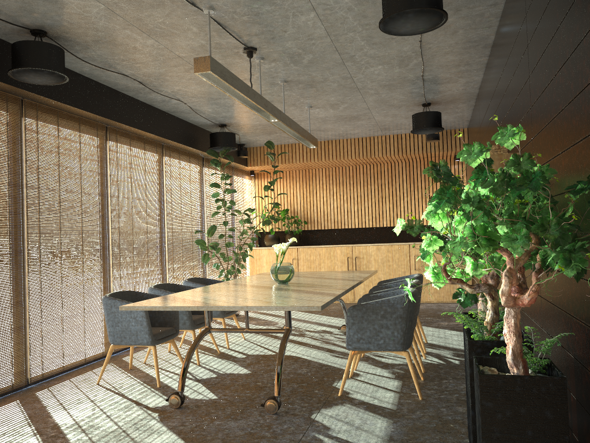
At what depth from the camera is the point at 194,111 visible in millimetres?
7844

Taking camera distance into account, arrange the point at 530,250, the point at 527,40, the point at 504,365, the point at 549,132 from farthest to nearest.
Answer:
1. the point at 527,40
2. the point at 549,132
3. the point at 504,365
4. the point at 530,250

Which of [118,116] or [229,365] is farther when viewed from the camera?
[118,116]

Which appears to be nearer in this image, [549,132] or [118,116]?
[549,132]

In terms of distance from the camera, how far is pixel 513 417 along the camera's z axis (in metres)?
2.04

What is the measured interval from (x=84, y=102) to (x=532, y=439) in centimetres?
578

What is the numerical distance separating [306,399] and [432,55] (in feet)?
13.1

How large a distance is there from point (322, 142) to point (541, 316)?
7712mm

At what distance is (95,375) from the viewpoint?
5.79 m

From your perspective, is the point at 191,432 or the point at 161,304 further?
the point at 161,304

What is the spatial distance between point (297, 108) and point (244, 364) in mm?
4059

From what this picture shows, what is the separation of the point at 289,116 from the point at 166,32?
148 inches

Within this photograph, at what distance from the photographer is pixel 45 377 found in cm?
562

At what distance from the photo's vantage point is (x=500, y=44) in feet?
16.3

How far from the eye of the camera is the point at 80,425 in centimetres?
419

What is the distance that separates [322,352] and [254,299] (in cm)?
220

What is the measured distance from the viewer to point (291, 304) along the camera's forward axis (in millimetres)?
4176

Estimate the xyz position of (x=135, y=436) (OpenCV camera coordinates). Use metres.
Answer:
(-1.22, 1.64, 3.89)

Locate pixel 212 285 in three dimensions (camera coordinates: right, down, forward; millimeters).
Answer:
(-997, 775, 6161)

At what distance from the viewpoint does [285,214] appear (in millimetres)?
11770

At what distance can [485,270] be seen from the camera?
2.43 m

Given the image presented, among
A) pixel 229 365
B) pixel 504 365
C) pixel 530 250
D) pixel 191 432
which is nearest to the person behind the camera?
pixel 530 250

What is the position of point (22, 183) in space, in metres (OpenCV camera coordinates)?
(-2.89, -0.41, 5.42)
